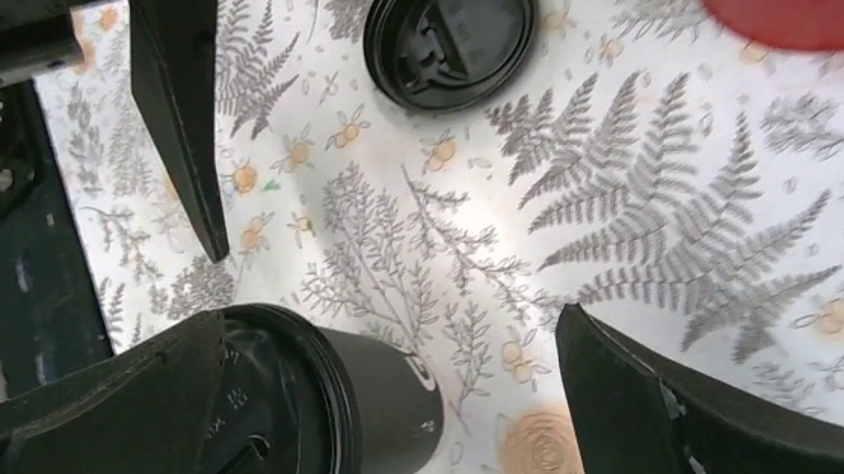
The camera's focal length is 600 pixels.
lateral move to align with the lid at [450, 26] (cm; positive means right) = 2.8
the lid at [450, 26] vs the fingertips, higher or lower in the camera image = higher
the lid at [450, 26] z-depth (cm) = 30.4
